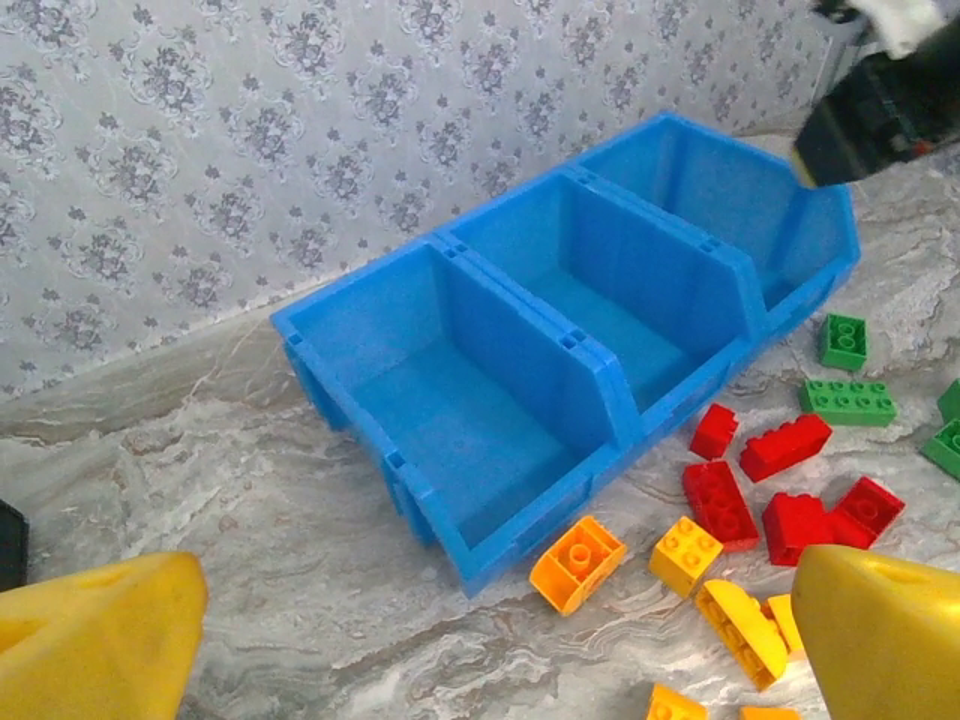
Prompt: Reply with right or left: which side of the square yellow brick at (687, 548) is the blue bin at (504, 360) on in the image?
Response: left

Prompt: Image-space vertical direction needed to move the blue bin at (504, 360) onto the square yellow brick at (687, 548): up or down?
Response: down

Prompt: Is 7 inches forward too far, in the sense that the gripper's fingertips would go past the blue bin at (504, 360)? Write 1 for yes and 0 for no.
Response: 0

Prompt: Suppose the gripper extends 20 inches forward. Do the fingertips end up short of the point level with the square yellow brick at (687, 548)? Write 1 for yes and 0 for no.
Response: 0

